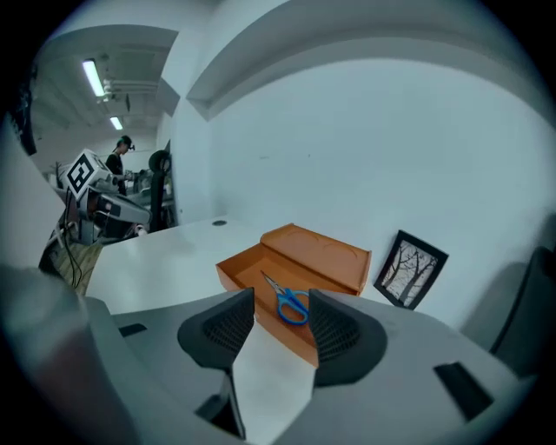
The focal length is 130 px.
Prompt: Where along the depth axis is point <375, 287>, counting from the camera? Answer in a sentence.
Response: Point <375, 287> lies at roughly 11 inches from the camera.

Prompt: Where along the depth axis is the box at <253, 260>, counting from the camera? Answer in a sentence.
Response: The box at <253, 260> lies at roughly 13 inches from the camera.

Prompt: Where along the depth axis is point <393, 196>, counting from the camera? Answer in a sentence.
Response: Point <393, 196> lies at roughly 10 inches from the camera.

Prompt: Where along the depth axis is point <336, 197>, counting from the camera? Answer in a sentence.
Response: Point <336, 197> lies at roughly 13 inches from the camera.

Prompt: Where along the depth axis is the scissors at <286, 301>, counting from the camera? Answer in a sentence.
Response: The scissors at <286, 301> lies at roughly 9 inches from the camera.

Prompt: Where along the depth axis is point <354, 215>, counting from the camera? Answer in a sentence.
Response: Point <354, 215> lies at roughly 13 inches from the camera.

